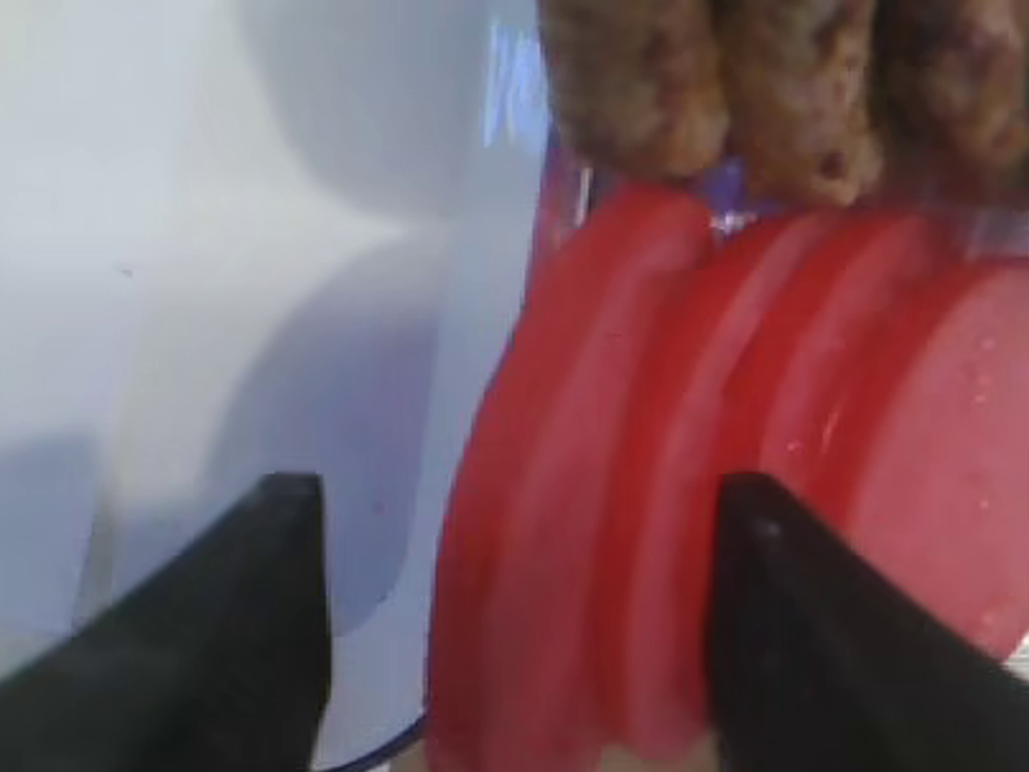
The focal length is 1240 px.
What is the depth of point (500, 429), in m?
0.13
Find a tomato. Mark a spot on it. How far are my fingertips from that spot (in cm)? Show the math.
Where the fingertips would meet: pixel (522, 568), depth ~ 12.2 cm
Tomato: pixel (653, 543), depth ~ 14.8 cm
Ahead = object depth - fingertip depth = 14.8 - 12.2 = 2.6 cm
Right of the fingertips ~ 1.6 cm
Down from the fingertips ~ 0.2 cm
Straight-line distance = sqrt(ahead**2 + right**2 + down**2) = sqrt(2.6**2 + 1.6**2 + 0.2**2) = 3.1 cm
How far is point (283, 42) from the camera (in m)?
0.19
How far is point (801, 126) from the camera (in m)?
0.14
